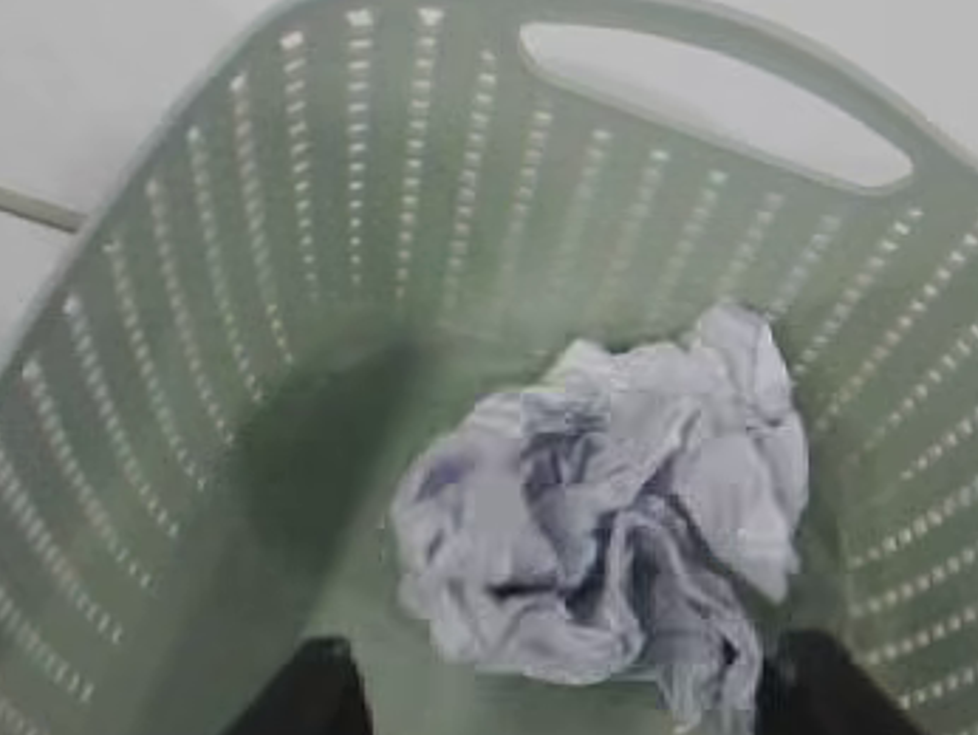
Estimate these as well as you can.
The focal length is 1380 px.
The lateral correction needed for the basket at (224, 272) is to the left.
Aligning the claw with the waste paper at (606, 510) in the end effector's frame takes 0.010 meters right and 0.044 meters down.
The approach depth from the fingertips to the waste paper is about 0.107 meters.
